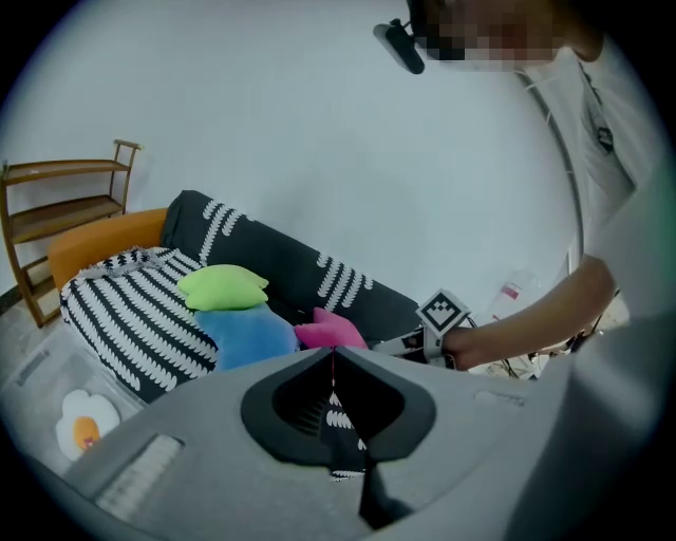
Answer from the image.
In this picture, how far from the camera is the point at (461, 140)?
58.9 cm.
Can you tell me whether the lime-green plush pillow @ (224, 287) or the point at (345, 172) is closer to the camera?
The lime-green plush pillow @ (224, 287).
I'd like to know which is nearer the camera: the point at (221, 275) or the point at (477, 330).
The point at (477, 330).
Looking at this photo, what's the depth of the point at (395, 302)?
85.2 cm.
